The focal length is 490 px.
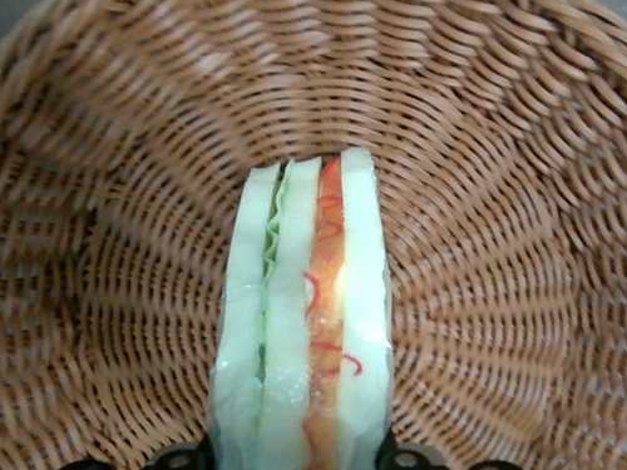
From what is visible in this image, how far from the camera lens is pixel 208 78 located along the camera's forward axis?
0.659ft

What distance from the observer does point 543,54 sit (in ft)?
0.565

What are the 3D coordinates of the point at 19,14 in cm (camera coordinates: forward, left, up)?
(21.9, 12.4, 9.3)

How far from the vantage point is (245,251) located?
15.2cm

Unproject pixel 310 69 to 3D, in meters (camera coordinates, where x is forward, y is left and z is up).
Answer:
(0.203, 0.001, 0.067)

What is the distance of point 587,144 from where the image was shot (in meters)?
0.182

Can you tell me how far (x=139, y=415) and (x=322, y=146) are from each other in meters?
0.138

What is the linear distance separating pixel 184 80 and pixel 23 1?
0.276ft

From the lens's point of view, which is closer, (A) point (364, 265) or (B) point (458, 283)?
(A) point (364, 265)

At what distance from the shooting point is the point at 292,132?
0.201m

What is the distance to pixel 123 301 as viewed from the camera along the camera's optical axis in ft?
0.680

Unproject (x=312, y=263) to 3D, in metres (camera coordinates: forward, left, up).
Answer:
(0.144, 0.000, -0.009)

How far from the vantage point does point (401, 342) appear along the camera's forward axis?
0.661 ft

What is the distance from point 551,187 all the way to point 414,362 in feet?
0.311

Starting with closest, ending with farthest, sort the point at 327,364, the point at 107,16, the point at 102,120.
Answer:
the point at 327,364
the point at 107,16
the point at 102,120

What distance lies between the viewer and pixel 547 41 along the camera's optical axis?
17.0cm

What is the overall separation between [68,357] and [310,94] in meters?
0.149

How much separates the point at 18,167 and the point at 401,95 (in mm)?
146

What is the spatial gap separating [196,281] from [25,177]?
0.071 meters

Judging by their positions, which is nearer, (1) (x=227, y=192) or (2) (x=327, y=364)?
(2) (x=327, y=364)

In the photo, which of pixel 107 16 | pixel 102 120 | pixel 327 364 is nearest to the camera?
pixel 327 364

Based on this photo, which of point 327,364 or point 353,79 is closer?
point 327,364

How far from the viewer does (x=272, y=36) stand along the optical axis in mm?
194
